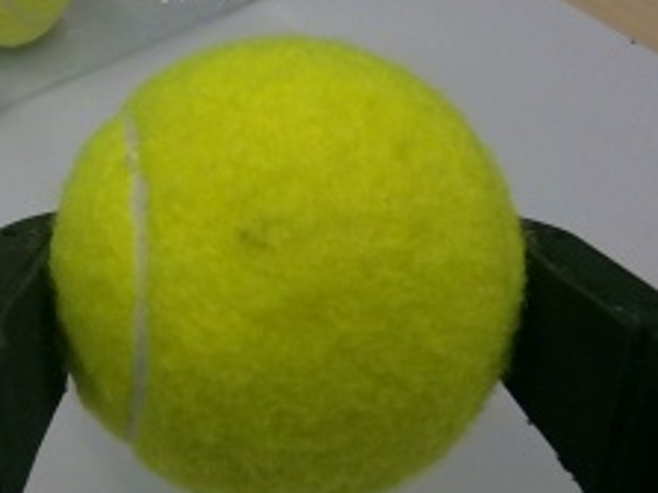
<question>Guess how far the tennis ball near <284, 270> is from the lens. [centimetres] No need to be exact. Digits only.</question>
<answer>7</answer>
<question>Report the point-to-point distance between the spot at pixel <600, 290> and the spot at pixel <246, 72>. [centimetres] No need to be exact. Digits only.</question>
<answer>5</answer>
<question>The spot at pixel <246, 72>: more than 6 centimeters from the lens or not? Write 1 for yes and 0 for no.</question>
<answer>1</answer>
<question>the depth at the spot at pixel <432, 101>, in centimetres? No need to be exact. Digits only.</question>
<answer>8</answer>
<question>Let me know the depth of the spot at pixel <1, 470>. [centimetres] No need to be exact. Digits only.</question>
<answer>6</answer>
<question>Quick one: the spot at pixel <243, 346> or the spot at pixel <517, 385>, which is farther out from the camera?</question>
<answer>spot at pixel <517, 385></answer>
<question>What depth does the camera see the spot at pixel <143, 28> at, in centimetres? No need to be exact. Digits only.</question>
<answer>28</answer>
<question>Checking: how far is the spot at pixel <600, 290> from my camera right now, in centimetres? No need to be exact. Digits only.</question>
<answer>8</answer>
